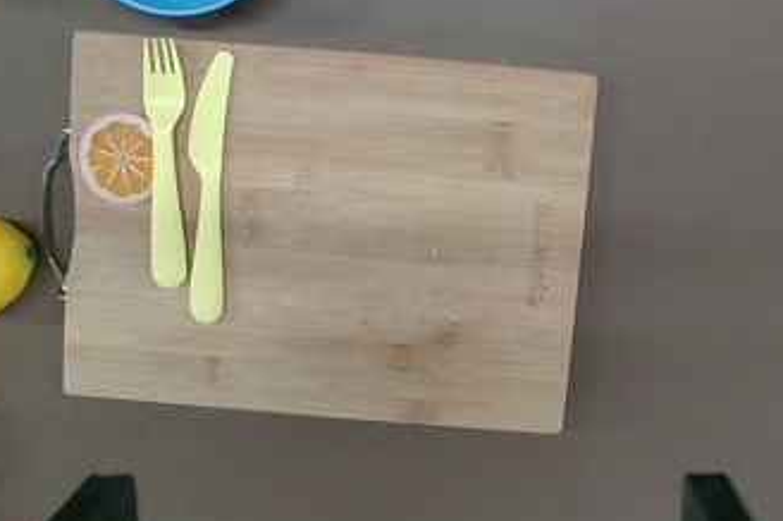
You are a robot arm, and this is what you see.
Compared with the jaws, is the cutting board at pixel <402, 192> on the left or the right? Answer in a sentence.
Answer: The lateral correction needed for the cutting board at pixel <402, 192> is to the left.
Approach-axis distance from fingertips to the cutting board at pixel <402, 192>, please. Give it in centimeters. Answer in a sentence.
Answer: Only counting the approach direction, the cutting board at pixel <402, 192> is forward of the fingertip plane by 42.6 centimeters.
